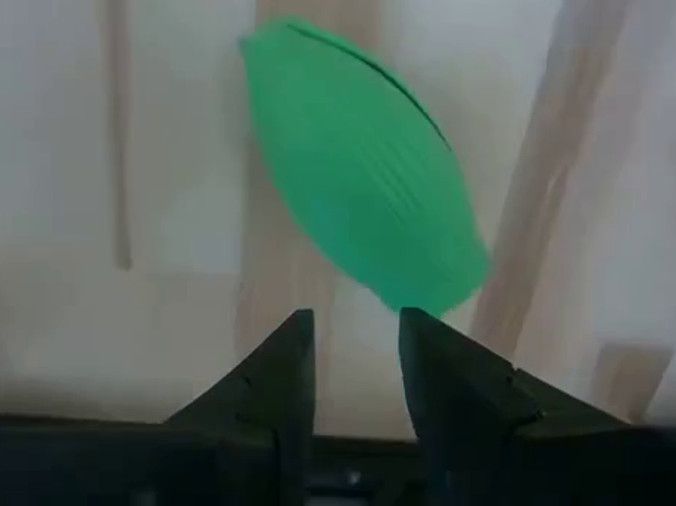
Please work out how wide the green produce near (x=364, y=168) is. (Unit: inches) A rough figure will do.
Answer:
Around 2 inches.
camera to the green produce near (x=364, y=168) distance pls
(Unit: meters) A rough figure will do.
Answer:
Around 0.12 meters.
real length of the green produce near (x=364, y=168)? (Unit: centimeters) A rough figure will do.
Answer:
Around 9 centimeters.
